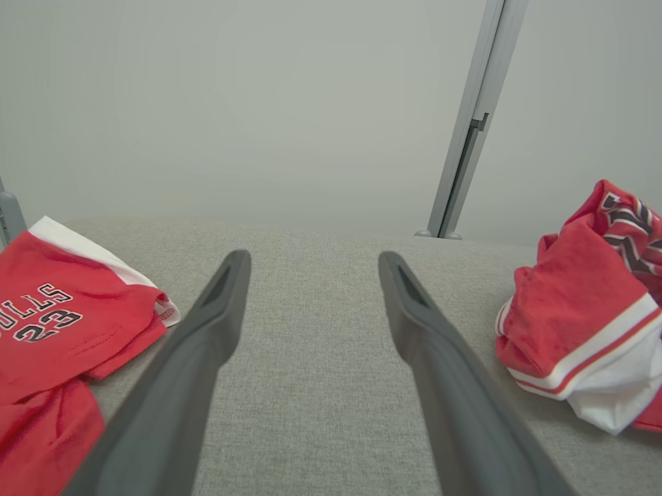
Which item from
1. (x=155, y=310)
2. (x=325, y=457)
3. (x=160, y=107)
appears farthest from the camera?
(x=160, y=107)

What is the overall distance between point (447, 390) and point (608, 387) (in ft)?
0.65

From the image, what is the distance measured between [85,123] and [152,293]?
64.0 centimetres

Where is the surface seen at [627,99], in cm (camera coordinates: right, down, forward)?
(56.7, -28.4, 62.6)

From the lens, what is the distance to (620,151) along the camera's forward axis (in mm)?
675

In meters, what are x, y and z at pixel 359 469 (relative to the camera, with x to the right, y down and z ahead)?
(0.016, 0.124, 0.190)

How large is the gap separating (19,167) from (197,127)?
17.43 inches

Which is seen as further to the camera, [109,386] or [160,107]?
[160,107]

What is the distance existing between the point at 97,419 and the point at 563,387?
26.5 cm

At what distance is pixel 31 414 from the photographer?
164 millimetres

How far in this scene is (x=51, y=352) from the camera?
20.1cm

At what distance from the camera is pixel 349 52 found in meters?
0.60

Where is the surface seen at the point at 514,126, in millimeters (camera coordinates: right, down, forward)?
(362, -240, 662)

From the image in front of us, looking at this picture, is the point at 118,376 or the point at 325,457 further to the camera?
the point at 118,376

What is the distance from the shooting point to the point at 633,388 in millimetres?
199

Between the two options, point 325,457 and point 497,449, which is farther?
point 325,457

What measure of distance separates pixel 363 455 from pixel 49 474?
15.5 cm

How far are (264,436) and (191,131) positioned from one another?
643 mm

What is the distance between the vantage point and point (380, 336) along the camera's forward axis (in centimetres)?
27.6

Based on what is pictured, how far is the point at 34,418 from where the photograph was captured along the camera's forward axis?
0.17m

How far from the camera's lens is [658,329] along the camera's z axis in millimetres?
190

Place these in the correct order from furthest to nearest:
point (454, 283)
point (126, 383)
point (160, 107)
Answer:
point (160, 107)
point (454, 283)
point (126, 383)

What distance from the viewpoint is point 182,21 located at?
58.3 cm
